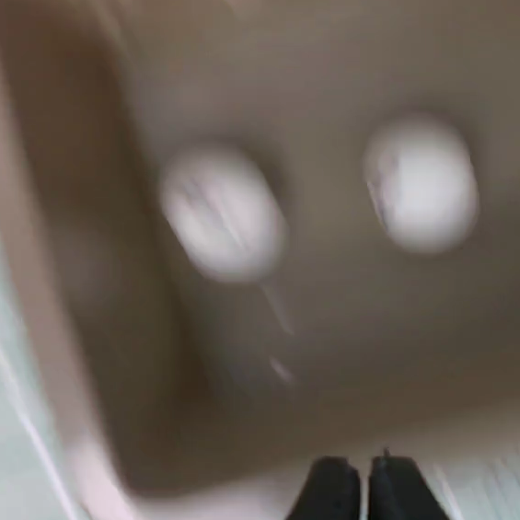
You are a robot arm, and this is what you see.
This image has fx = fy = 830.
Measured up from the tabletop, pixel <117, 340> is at 6.2 centimeters.
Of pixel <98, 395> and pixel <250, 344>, pixel <98, 395> is higher.
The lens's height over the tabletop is 33.7 centimeters.
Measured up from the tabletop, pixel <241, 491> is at 8.9 centimeters.
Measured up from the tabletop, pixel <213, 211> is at 4.1 centimeters.
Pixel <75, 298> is 8.1 centimeters above the tabletop.
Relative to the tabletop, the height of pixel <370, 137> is 0.0 centimeters.
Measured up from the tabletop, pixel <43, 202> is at 8.3 centimeters.
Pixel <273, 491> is 8.9 centimeters above the tabletop.
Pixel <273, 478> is 8.9 centimeters above the tabletop.
